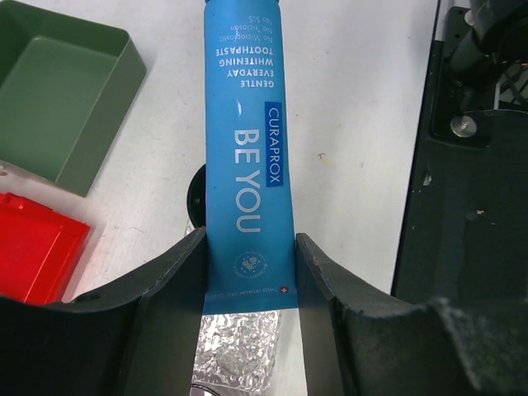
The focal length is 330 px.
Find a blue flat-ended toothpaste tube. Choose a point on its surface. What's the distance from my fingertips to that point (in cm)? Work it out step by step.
Where the fingertips would meet: pixel (251, 239), depth ≈ 14.9 cm
Blue flat-ended toothpaste tube: pixel (247, 124), depth ≈ 12.1 cm
Ahead = object depth - fingertip depth = 12.1 - 14.9 = -2.8 cm
Right of the fingertips ≈ -0.1 cm
Down from the fingertips ≈ -4.6 cm
Straight-line distance = sqrt(ahead^2 + right^2 + down^2) = sqrt((-2.8)^2 + (-0.1)^2 + (-4.6)^2) = 5.4 cm
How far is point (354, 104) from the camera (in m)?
0.41
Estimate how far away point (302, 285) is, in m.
0.12
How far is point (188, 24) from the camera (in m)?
0.45
